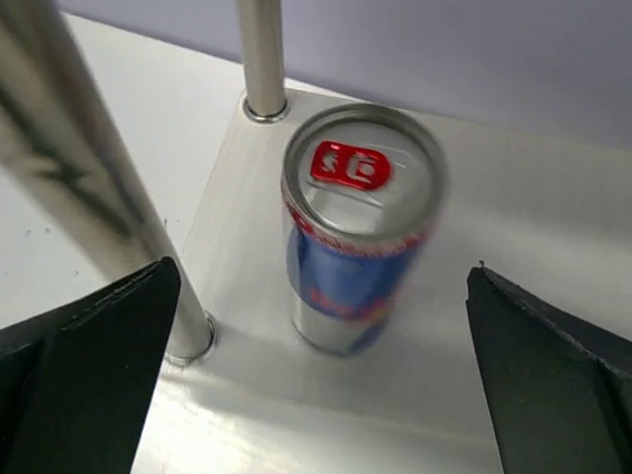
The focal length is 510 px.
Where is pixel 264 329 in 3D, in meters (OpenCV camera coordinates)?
(-0.026, 0.047, 0.263)

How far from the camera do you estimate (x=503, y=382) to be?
11.6cm

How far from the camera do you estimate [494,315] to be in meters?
0.12

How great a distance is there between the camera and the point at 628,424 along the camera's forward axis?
0.07 m

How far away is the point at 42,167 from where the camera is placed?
110 mm

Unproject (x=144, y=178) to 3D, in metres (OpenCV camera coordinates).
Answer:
(-0.128, -0.044, 0.383)

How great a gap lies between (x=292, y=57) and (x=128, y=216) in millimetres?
293

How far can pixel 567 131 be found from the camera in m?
0.37

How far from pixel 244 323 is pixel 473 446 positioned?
0.13 m

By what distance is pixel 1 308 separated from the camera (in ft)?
1.10

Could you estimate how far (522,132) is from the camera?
1.086ft

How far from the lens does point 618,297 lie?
0.28m

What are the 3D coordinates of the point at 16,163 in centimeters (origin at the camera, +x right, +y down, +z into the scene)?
(-6.3, -1.5, 10.8)

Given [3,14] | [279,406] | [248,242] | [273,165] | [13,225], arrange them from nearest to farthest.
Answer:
1. [3,14]
2. [279,406]
3. [248,242]
4. [273,165]
5. [13,225]

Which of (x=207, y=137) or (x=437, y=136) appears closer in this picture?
(x=437, y=136)

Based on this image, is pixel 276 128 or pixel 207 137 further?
pixel 207 137

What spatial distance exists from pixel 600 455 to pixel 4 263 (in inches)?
14.72

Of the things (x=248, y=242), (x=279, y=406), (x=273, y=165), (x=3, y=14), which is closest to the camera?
(x=3, y=14)

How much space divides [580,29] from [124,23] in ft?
1.23

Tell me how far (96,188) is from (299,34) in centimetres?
29.3

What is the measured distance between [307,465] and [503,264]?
6.33 inches

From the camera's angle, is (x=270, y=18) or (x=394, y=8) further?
(x=394, y=8)

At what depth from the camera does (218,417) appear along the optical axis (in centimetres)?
30.8
